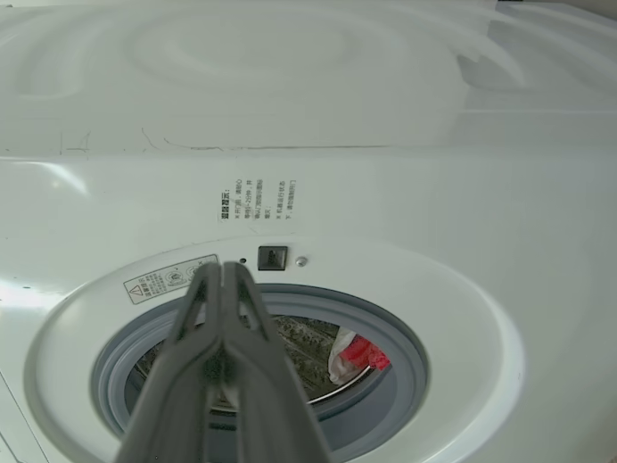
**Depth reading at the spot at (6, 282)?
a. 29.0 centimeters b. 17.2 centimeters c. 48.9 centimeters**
a

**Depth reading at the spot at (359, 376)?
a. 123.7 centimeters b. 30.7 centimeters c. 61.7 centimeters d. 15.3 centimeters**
c

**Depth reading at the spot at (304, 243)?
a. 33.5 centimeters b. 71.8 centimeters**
a

